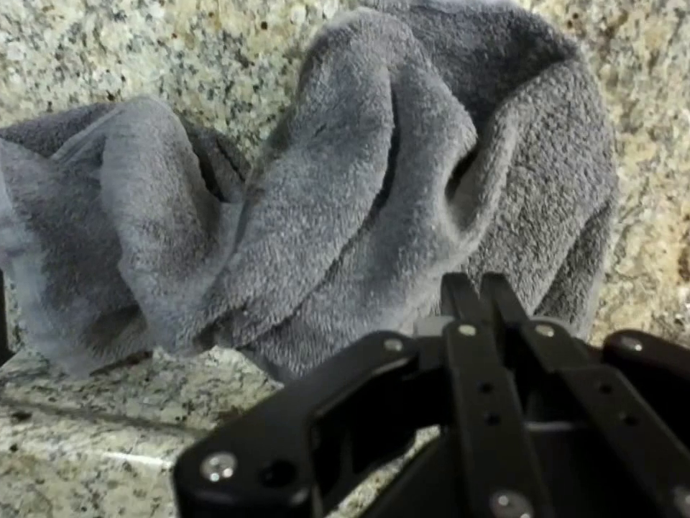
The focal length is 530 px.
[INFO] line length point column 198, row 107 to the speckled stone worktop seen at column 136, row 57: 48 millimeters
[INFO] point column 23, row 142 to point column 632, row 136 dist: 416 millimeters
[INFO] the speckled stone worktop seen at column 136, row 57 camera distance: 357 millimeters
[INFO] 3D distance between point column 108, row 27 and point column 19, row 193: 124 millimeters
